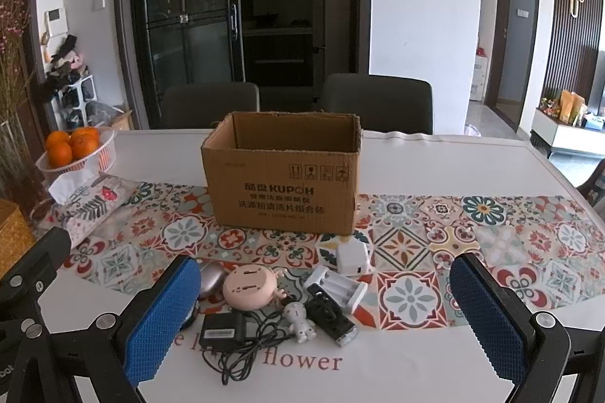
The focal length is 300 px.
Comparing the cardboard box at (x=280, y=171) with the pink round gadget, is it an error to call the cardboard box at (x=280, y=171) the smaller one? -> Yes.
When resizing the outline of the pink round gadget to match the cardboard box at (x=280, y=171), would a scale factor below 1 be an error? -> Yes.
